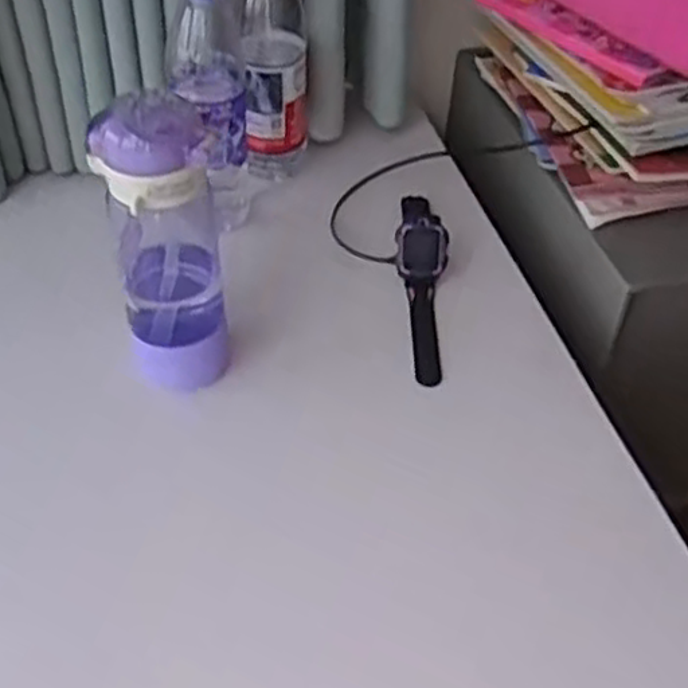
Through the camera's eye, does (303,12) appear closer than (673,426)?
Yes

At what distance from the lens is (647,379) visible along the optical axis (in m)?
0.879

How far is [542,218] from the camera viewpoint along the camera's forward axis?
80.7 centimetres

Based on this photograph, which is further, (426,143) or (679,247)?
(426,143)

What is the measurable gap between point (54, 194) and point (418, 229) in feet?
1.102

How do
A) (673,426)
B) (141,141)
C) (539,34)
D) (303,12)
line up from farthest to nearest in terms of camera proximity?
1. (673,426)
2. (303,12)
3. (539,34)
4. (141,141)

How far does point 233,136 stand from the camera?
2.418 ft

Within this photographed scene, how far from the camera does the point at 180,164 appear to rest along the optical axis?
54.0cm

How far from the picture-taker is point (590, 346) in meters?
0.828

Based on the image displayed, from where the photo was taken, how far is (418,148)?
2.852 feet

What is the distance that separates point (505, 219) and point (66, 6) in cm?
41.9

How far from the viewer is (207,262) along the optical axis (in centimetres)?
65.4

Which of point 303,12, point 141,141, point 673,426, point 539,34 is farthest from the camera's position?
point 673,426

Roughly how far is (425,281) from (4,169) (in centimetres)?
39.4

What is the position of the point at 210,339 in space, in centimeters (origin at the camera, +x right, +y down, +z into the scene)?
(-9.6, -0.3, 65.9)

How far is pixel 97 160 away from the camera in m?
0.548

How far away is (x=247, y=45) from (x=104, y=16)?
4.97 inches

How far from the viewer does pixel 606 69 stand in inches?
27.17

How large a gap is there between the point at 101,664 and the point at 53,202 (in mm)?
866

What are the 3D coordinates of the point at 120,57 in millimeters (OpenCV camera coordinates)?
(-191, -245, 772)

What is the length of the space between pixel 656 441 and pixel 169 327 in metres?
0.530

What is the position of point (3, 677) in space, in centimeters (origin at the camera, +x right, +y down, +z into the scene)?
(-51.1, 50.0, 138.7)

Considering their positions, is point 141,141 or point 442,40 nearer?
point 141,141
